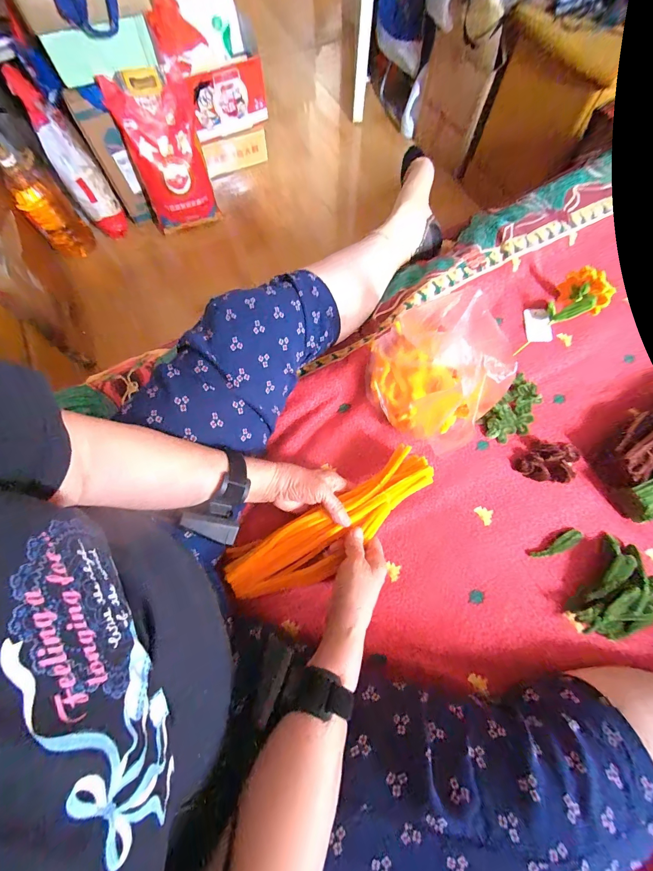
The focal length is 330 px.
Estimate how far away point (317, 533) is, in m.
0.421
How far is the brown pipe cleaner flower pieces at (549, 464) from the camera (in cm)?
47.6
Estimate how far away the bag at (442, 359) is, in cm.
44.7
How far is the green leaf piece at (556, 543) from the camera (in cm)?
44.8
